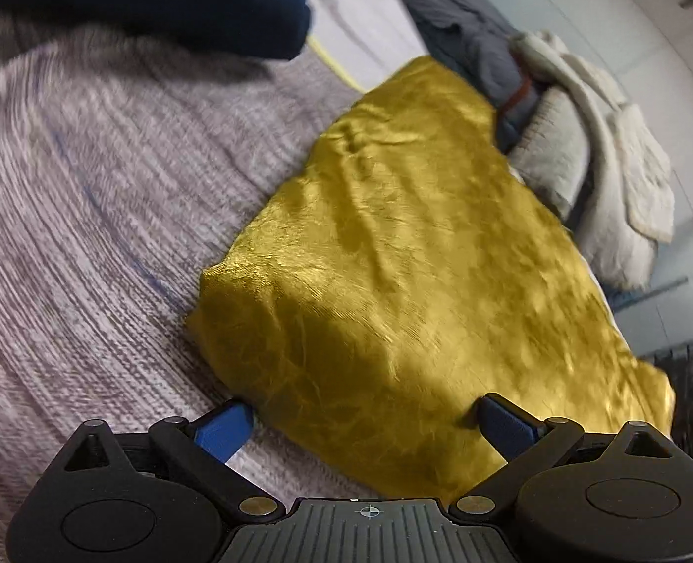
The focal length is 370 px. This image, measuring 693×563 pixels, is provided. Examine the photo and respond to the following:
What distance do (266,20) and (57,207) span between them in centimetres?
15.7

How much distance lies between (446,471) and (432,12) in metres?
0.900

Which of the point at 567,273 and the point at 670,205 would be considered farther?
the point at 670,205

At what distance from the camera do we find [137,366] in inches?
5.44

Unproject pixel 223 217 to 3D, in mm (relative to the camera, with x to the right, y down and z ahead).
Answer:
(-66, -35, 187)

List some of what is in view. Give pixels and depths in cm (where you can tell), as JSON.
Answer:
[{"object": "gold cloth", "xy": [402, 270]}, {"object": "grey knit blanket", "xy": [79, 220], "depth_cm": 14.2}, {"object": "navy garment", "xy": [179, 11]}]

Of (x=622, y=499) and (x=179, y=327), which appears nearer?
(x=622, y=499)

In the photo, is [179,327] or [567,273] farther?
[567,273]

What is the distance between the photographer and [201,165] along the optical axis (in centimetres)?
19.1

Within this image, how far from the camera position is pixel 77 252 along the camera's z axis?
0.138m

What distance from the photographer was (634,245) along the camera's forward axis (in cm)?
55.7

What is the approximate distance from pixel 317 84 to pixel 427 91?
11.6cm

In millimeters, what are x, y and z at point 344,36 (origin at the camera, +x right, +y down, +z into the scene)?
(-5, -254, 321)

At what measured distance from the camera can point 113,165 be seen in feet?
0.526

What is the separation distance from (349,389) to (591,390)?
0.667 feet

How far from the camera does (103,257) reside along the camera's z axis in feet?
0.476

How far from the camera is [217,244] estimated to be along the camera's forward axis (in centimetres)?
17.9

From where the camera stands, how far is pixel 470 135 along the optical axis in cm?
19.7
